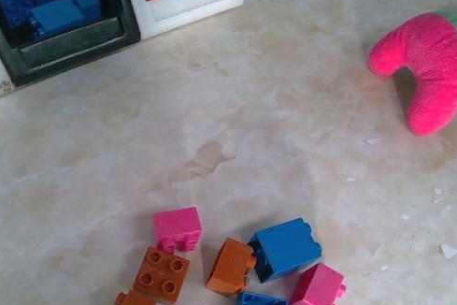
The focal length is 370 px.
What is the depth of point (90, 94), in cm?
33.8
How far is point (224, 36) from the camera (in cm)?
38.9
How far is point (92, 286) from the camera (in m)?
0.26
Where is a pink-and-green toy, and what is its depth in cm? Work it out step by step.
Pixel: (434, 66)
Opposite edges: (429, 13), (429, 134)
Size in the image = 134 - 13 = 121 px
Physical size: about 10.7 cm
Distance = focal length * physical size / size in the image = 370 * 10.7 / 121 = 32.7 cm
